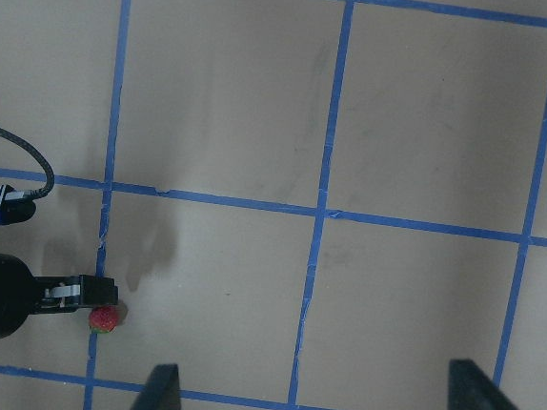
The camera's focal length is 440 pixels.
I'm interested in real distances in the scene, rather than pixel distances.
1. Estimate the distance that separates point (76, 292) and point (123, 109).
The distance is about 21.0 centimetres.
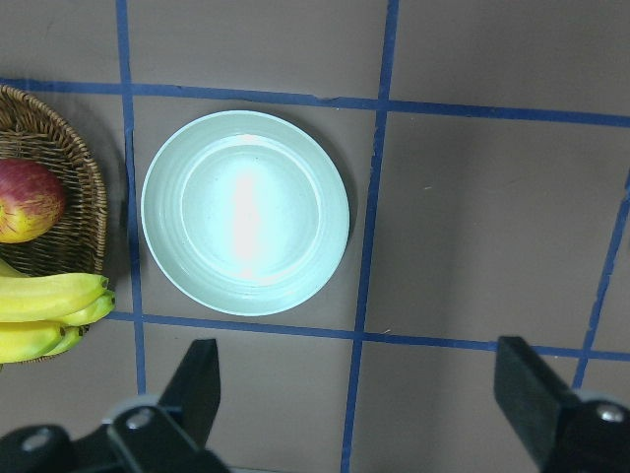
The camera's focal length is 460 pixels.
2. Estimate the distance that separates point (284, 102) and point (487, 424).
The distance is about 40.8 centimetres.
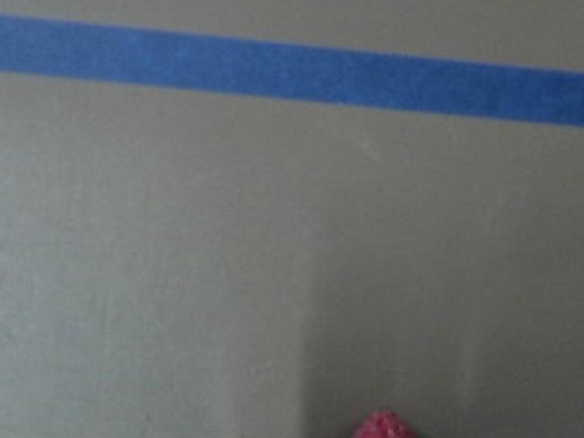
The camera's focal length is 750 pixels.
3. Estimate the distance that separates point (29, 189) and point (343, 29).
The distance is about 6.7 centimetres.
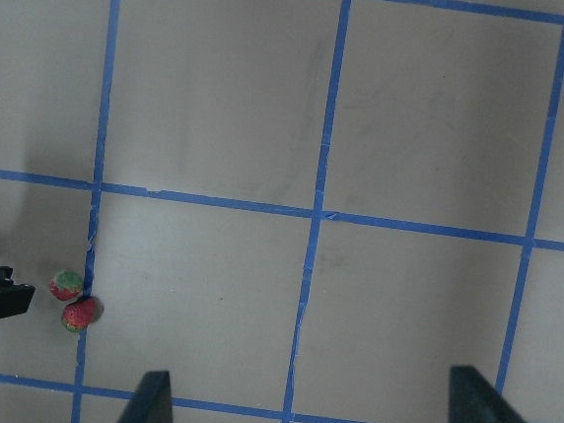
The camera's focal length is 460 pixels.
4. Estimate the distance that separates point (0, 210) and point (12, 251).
The distance is about 4.8 centimetres.
